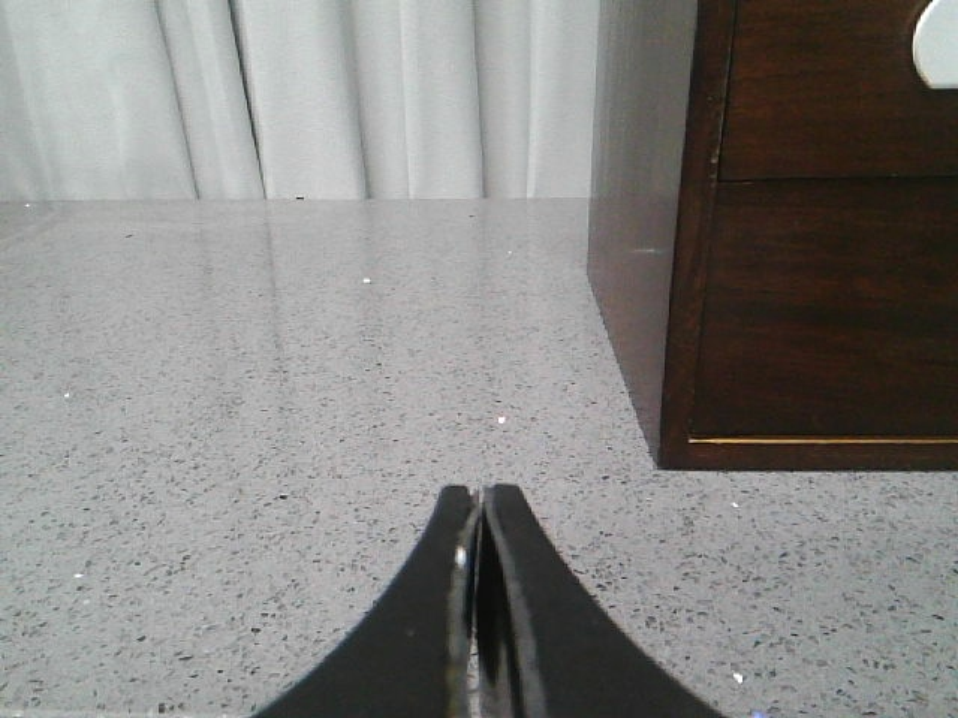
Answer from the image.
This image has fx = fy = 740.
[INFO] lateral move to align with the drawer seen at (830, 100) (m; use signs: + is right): 0.116
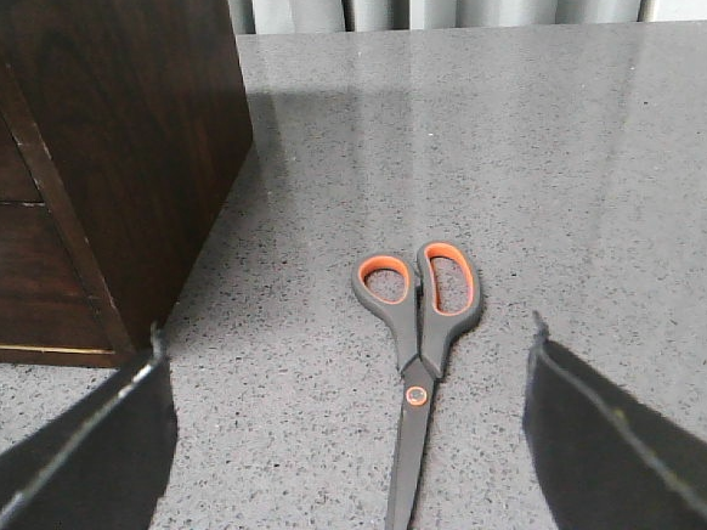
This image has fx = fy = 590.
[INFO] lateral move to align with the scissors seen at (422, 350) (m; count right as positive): 0.040
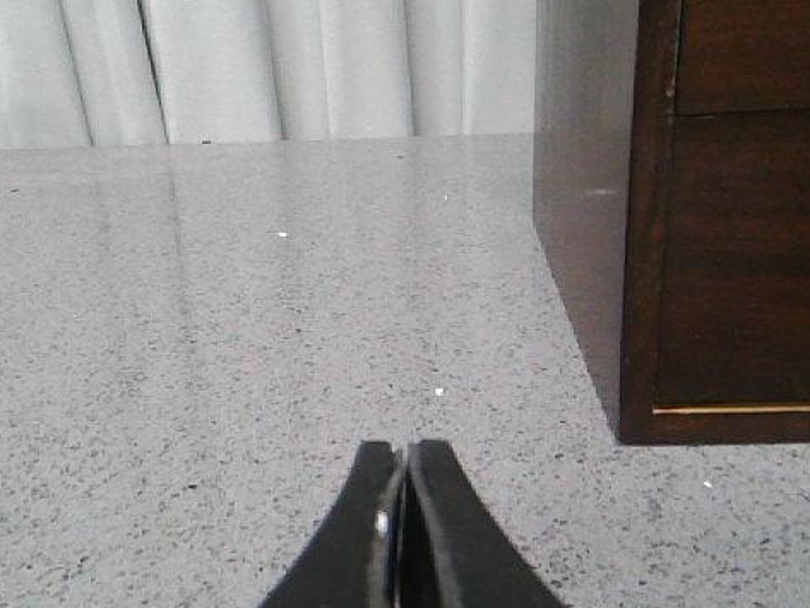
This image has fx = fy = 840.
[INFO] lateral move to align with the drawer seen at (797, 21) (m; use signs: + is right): 0.115
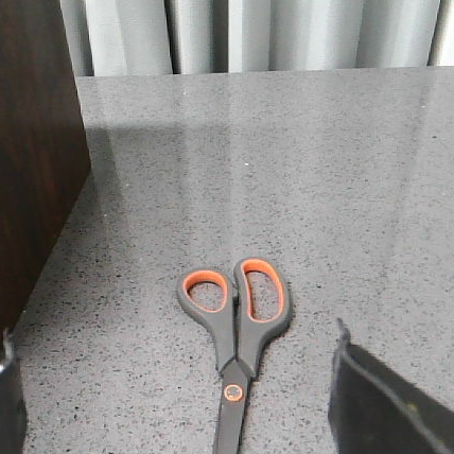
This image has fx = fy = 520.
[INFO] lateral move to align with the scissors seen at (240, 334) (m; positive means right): 0.042
